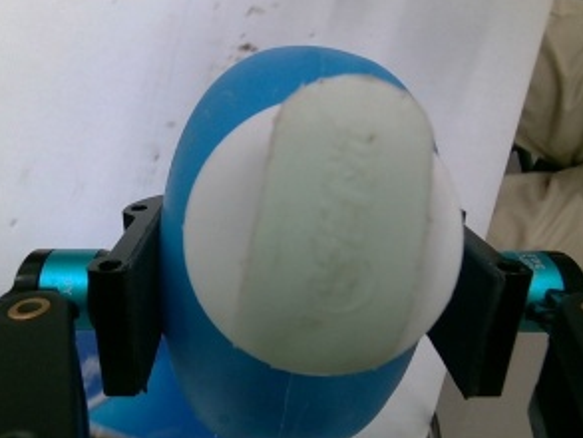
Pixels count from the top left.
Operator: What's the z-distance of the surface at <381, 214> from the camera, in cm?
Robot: ~6.4cm
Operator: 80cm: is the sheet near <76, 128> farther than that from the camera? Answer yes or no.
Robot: no
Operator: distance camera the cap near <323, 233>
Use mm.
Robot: ~63mm
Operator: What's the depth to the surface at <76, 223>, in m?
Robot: ~0.376m
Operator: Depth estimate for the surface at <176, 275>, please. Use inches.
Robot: ~3.4in
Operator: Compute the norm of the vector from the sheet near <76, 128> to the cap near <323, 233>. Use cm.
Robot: ~37.8cm
